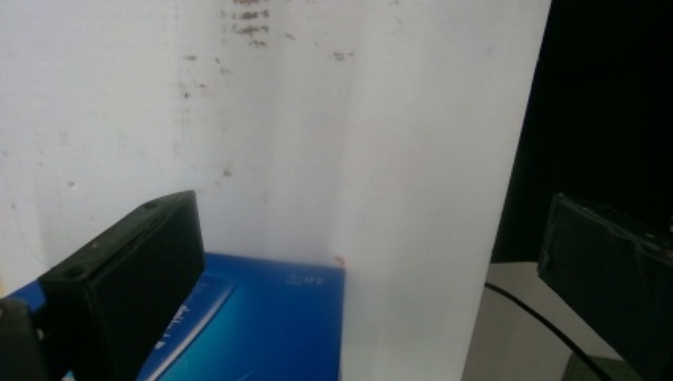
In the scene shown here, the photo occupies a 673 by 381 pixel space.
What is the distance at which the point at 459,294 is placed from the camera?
0.34 meters

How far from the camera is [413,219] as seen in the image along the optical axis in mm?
320

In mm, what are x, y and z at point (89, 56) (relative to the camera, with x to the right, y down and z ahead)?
(-210, -115, 292)

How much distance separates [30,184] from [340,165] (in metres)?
0.30

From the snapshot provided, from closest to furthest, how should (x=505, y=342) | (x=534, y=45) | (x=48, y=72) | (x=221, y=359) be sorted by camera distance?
1. (x=221, y=359)
2. (x=534, y=45)
3. (x=48, y=72)
4. (x=505, y=342)

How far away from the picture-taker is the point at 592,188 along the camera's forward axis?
393 millimetres

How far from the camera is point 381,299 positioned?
1.132 ft

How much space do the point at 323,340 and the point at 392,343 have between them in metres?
0.14

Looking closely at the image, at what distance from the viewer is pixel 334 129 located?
0.987ft

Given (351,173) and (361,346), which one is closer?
(351,173)

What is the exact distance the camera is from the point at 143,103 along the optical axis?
0.30 m

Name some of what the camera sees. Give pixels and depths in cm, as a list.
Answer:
- blue box [262, 326]: 25.2 cm

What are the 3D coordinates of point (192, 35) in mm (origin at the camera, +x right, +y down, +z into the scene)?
(-118, -128, 284)

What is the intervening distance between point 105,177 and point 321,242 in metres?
0.21

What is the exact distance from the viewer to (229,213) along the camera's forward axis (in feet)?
1.07

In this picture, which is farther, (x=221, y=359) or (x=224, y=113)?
(x=224, y=113)

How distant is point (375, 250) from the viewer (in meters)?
0.33

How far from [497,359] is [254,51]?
872 millimetres
